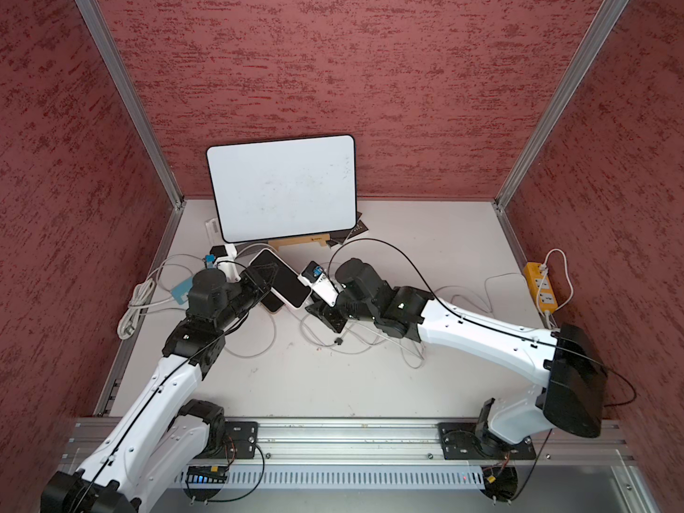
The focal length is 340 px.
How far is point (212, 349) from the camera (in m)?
0.570
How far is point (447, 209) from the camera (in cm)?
123.6
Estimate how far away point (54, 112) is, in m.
0.701
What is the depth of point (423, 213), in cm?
122.3
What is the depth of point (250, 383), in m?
0.844
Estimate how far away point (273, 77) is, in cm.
92.3
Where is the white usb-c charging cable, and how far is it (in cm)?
(274, 323), 93.5 cm
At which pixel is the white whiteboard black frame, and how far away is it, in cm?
(274, 188), 99.2 cm
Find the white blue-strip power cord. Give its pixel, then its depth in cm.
(144, 288), 99.9 cm
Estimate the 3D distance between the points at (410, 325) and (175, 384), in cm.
36.8
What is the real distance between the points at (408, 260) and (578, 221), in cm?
59.7
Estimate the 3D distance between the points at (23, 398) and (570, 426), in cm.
91.0
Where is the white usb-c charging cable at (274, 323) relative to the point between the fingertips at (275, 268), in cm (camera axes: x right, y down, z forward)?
-2.8, 16.8, 15.8
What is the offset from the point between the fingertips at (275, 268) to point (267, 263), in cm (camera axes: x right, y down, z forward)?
-1.8, -1.3, -1.4
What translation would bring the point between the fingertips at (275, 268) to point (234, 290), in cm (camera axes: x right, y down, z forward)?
-6.8, 3.1, -10.3
